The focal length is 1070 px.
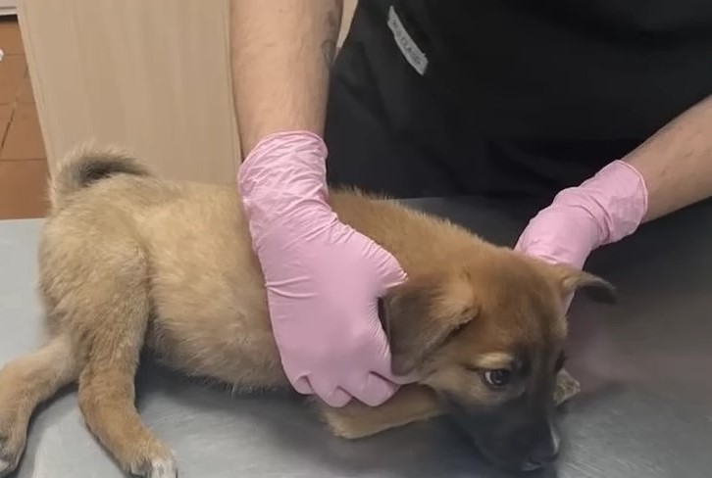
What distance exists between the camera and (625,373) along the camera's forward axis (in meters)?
1.12

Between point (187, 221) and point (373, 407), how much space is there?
0.31 metres

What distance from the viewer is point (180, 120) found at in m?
2.50

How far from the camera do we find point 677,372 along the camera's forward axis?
43.9 inches

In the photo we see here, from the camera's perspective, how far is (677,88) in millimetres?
1249

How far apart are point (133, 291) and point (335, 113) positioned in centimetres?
52

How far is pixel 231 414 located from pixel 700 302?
55cm

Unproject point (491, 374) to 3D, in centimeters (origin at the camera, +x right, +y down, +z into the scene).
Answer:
(13, 13, 101)

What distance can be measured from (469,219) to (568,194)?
0.18 metres

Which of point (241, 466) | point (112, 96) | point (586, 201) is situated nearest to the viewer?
point (241, 466)

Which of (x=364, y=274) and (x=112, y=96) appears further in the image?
(x=112, y=96)

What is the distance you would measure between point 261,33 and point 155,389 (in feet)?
1.32

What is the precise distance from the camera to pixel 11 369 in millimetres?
1078

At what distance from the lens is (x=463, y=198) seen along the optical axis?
139cm

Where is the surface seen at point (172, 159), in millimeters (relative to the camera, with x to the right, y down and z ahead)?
(-438, -190, 2555)

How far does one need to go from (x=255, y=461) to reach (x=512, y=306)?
0.28 m

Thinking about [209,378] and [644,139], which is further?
[644,139]

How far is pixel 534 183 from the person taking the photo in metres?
1.38

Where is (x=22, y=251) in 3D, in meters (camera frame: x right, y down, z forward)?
(-0.40, 0.01, 1.28)

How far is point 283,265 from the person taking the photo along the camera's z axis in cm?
104

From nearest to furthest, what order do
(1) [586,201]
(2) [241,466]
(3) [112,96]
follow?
(2) [241,466] < (1) [586,201] < (3) [112,96]

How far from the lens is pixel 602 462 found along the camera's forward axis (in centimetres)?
101
